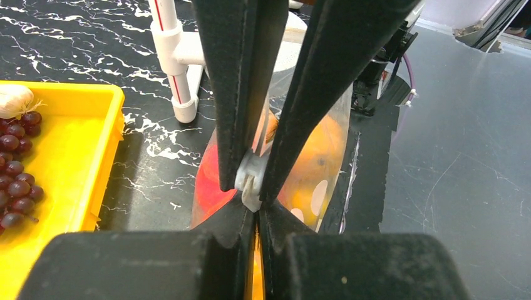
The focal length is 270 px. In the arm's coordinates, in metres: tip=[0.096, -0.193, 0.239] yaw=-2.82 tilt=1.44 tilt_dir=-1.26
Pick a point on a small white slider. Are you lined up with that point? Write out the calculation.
Small white slider: pixel (250, 181)
Where the gripper would land if lowered straight down: (256, 184)
Error right in the picture ≈ -0.007 m
Error up in the picture ≈ -0.025 m
Picture right, in the arm's axes = (cos(yaw), sin(yaw)) = (cos(-2.82), sin(-2.82)) = (-0.949, -0.316)
Picture up, in the arm's axes = (-sin(yaw), cos(yaw)) = (0.316, -0.949)
Move = error right * picture right + error up * picture up = -0.007 * (-0.949, -0.316) + (-0.025) * (0.316, -0.949) = (-0.001, 0.026) m
Target = tip + move = (0.096, -0.193) + (-0.001, 0.026) = (0.095, -0.167) m
Length of the move = sqrt((-0.001)^2 + 0.026^2) = 0.026 m
Lined up (within 0.02 m)? 0.026 >= 0.02, so no
